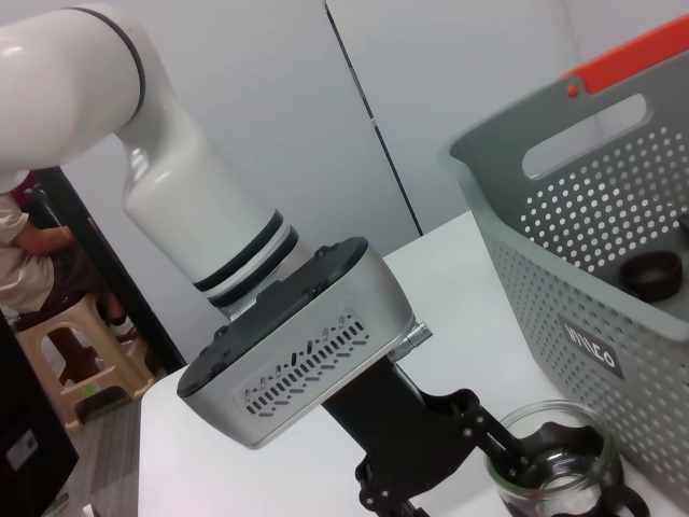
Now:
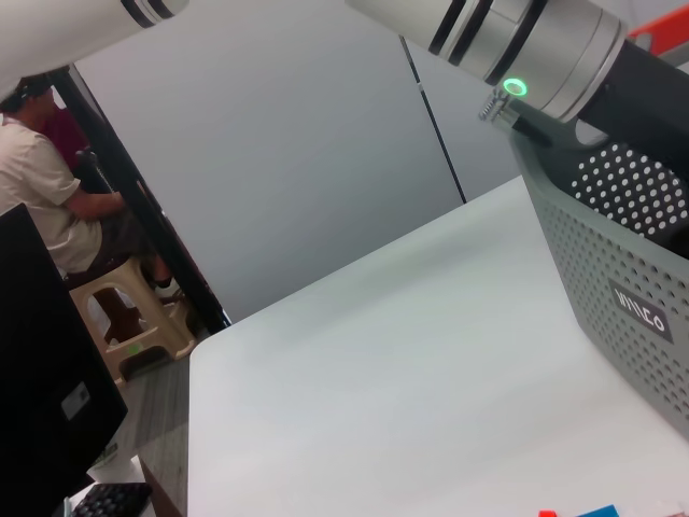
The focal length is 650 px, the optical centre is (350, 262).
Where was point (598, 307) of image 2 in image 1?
[549, 341]
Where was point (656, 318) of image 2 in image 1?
[606, 354]
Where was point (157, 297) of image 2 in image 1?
[114, 335]
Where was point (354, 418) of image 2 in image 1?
[311, 462]
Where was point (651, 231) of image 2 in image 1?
[601, 262]
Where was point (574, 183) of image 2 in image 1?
[523, 217]
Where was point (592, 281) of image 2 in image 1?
[542, 316]
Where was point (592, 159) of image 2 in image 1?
[540, 194]
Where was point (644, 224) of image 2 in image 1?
[594, 256]
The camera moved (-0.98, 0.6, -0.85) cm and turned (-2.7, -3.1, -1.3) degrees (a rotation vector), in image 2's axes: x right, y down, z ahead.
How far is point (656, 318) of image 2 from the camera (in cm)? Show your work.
Same point in image 1: (606, 354)
Lens distortion: small
Corrected for the turn = (606, 354) rotated by (2.7, 3.1, 1.3) degrees = (644, 331)
Shift in y = 331 - 318 = 13 px
Pixels from centre = 331 - 262 = 69 px
Depth = (focal length * move down - pixels from centre * move ahead) / shift = (650 * 0.6 - 69 * (-0.85)) / 13 = (390 - (-58.65)) / 13 = 448.65 / 13 = 34.5 cm
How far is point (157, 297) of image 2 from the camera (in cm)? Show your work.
Same point in image 1: (114, 335)
Lens distortion: small
Corrected for the turn = (114, 335) rotated by (2.7, 3.1, 1.3) degrees = (153, 298)
Shift in x = 153 - 157 = -4 px, too small to triangulate
Estimated depth ~ 252.4 cm
